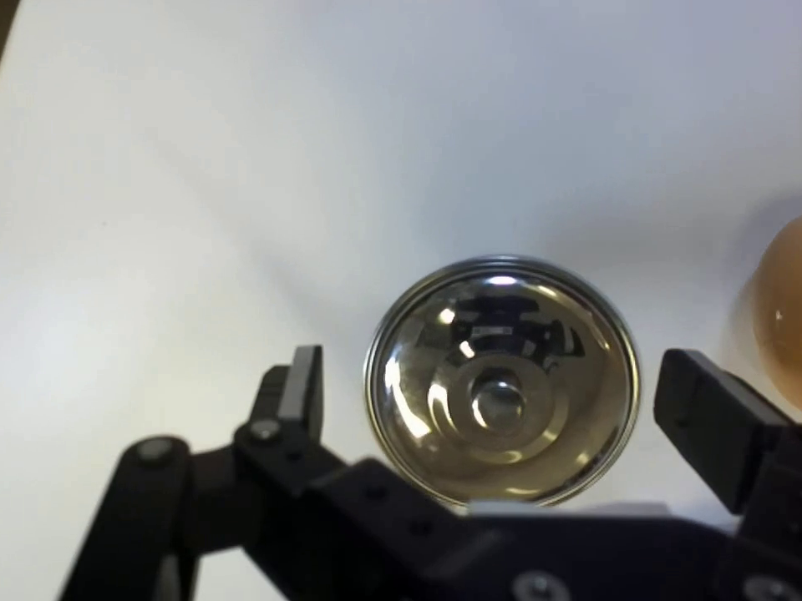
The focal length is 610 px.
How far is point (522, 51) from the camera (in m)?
0.20
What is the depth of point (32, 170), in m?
0.23
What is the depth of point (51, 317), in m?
0.25
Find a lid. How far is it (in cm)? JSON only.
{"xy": [503, 366], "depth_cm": 21.5}
